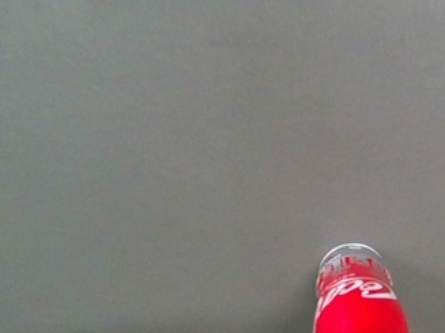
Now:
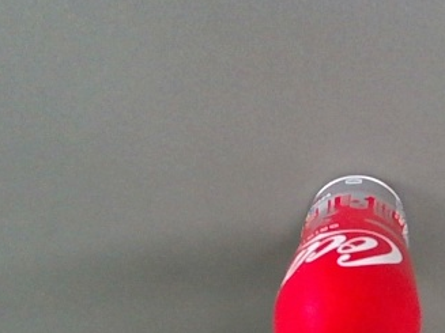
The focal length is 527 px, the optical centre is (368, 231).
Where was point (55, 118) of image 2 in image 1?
[140, 189]
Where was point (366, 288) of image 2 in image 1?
[380, 313]
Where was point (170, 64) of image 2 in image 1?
[232, 158]
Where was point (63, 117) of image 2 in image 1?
[146, 189]
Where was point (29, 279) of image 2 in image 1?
[92, 309]
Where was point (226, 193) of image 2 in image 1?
[259, 254]
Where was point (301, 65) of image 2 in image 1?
[325, 167]
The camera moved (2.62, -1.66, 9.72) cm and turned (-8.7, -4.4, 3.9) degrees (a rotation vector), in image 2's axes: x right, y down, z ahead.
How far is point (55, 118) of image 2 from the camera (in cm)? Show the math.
Same point in image 1: (140, 189)
Lens distortion: small
Without the rotation = (140, 189) rotated by (8.7, 4.4, -3.9) degrees = (177, 124)
Parallax in x = 177 - 55 = 122 px
Pixels from centre = 177 - 368 = -191 px
Depth = (focal length * move right - pixels from centre * move ahead) / parallax = (527 * 2.62 - (-191) * 9.72) / 122 = (1380.74 - (-1856.52)) / 122 = 3237.26 / 122 = 26.5 cm
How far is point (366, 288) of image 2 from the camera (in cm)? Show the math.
Same point in image 1: (380, 313)
Lens distortion: small
Without the rotation = (380, 313) rotated by (8.7, 4.4, -3.9) degrees = (423, 230)
Parallax in y = 230 - 288 = -58 px
Pixels from centre = 230 - 231 = -1 px
Depth = (focal length * move down - pixels from centre * move ahead) / parallax = (527 * (-1.66) - (-1) * 9.72) / (-58) = (-874.82 - (-9.72)) / (-58) = -865.1 / (-58) = 14.9 cm
